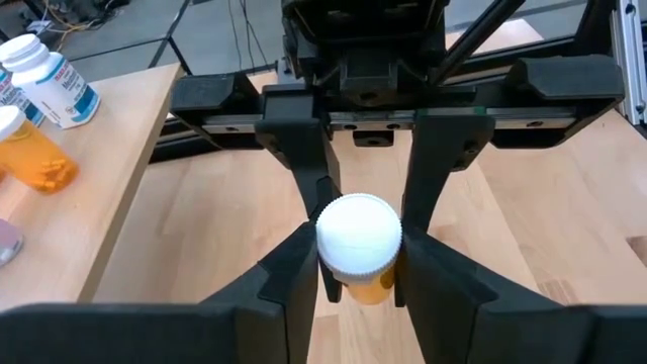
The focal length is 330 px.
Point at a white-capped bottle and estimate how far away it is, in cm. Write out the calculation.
Pixel: (55, 87)
Edge pixels: (29, 99), (66, 60)
Size in pixels = √((66 - 29)² + (99 - 60)²) = 54 px
True size ≈ 5.1 cm
Distance from the camera = focal length · true size / size in pixels = 330 · 5.1 / 54 = 31.2 cm
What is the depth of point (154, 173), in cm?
50.5
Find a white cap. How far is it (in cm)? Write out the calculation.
Pixel: (358, 221)
Edge pixels: (359, 194), (359, 282)
Size in pixels = 282 - 194 = 88 px
True size ≈ 2.6 cm
Distance from the camera = focal length · true size / size in pixels = 330 · 2.6 / 88 = 9.8 cm
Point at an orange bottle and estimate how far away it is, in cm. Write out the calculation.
Pixel: (34, 160)
Edge pixels: (9, 172), (44, 136)
Size in pixels = √((44 - 9)² + (172 - 136)²) = 50 px
True size ≈ 3.9 cm
Distance from the camera = focal length · true size / size in pixels = 330 · 3.9 / 50 = 25.7 cm
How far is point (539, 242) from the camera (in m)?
0.32
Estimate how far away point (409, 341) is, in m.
0.29
